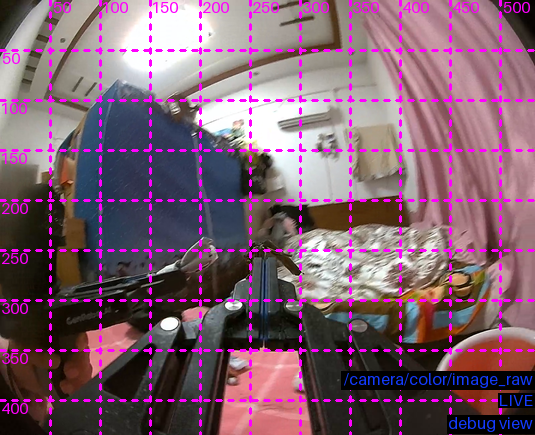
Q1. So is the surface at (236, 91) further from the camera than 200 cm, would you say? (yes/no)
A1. yes

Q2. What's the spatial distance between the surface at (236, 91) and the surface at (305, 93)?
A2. 132 cm

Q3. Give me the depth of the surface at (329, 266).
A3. 111 cm

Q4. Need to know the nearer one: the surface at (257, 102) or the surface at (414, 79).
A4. the surface at (414, 79)

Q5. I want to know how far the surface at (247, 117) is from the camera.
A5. 318 cm

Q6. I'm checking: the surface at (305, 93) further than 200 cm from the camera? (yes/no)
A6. yes

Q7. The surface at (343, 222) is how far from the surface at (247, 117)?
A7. 225 cm

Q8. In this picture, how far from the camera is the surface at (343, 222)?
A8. 246 cm

